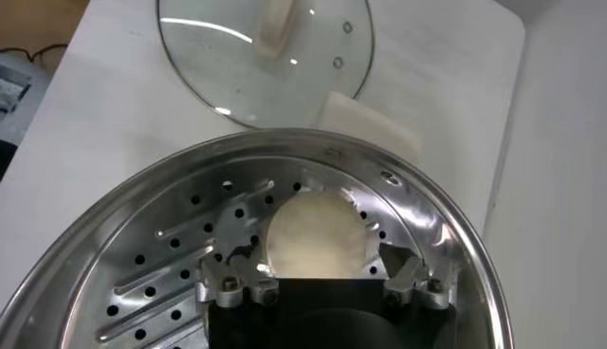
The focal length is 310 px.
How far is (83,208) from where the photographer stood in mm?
333

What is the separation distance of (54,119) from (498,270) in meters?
0.586

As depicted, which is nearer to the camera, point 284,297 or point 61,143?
point 284,297

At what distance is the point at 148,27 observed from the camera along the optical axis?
0.363 metres

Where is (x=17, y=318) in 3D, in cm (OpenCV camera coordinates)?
(-14.8, 7.3, 15.8)

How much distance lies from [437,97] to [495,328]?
0.338m

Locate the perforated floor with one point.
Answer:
(160, 274)

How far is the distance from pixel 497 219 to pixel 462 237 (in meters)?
0.293

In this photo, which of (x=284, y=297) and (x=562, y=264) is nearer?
(x=284, y=297)

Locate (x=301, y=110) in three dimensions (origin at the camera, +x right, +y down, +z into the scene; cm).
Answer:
(-0.8, -8.4, 40.1)

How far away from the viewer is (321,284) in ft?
0.518

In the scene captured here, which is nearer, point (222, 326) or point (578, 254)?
point (222, 326)

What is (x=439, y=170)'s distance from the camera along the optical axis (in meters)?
0.460

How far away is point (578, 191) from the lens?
373mm

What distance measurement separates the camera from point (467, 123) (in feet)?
1.573

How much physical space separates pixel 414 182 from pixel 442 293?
0.099 metres

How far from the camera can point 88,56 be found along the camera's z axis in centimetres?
34.5

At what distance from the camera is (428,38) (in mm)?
468
